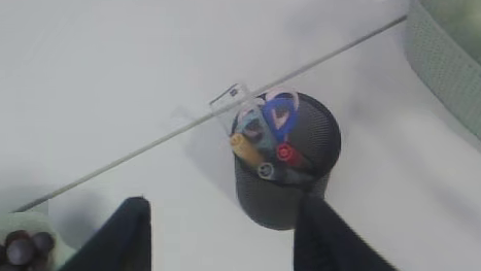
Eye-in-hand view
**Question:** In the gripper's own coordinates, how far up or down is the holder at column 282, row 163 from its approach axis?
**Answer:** down by 10.3 cm

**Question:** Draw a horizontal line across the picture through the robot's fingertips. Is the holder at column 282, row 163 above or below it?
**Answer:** above

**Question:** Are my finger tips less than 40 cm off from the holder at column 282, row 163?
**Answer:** yes

